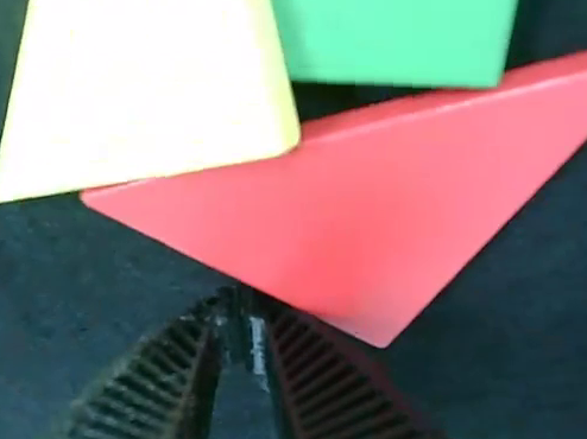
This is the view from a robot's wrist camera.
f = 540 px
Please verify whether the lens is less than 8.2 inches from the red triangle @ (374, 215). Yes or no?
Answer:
Yes.
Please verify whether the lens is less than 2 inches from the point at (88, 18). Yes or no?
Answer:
No.
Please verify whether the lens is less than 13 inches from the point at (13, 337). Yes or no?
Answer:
Yes.
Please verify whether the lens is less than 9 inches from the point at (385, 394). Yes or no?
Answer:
Yes.
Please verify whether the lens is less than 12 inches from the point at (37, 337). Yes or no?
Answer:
Yes.
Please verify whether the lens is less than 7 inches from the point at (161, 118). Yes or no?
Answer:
Yes.
